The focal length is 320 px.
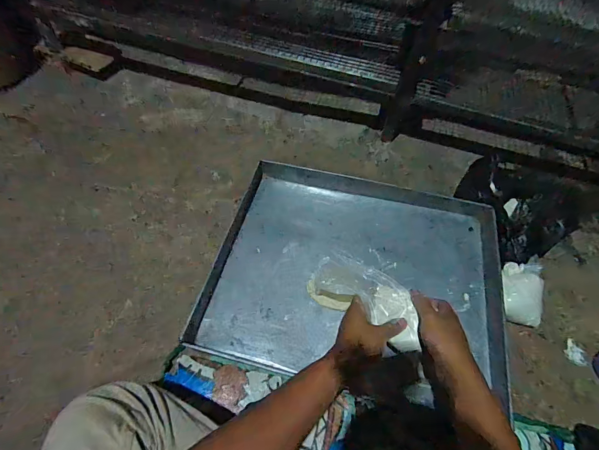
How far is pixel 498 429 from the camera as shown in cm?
34.4

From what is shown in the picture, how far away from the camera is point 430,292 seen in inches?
24.36

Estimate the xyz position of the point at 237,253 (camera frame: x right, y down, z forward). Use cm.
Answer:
(-12.4, 5.8, 64.3)

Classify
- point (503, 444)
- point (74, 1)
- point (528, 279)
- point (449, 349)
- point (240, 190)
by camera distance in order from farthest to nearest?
point (74, 1) → point (240, 190) → point (528, 279) → point (449, 349) → point (503, 444)

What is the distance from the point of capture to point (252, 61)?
944mm

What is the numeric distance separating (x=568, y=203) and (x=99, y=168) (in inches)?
40.23

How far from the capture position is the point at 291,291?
60.8 centimetres

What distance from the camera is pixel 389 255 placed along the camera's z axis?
0.654 m

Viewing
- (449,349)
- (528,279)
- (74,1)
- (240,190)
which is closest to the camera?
(449,349)

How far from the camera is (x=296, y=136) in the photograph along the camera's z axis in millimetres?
843

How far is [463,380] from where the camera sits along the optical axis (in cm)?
38.4

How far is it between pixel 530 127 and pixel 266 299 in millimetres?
695

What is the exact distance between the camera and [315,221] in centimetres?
70.2

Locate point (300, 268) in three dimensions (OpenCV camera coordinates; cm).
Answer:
(0.3, 8.5, 63.1)

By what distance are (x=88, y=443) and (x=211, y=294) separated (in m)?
0.288

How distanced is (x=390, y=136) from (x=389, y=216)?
0.260 m

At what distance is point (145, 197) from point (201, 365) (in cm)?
40.2

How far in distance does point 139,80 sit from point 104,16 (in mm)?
168

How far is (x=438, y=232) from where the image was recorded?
677mm

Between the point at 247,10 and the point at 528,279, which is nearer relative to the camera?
the point at 528,279

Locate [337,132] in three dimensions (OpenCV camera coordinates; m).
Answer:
(0.102, -0.245, 0.857)

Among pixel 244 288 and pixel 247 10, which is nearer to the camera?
pixel 244 288

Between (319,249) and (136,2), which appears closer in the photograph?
(319,249)
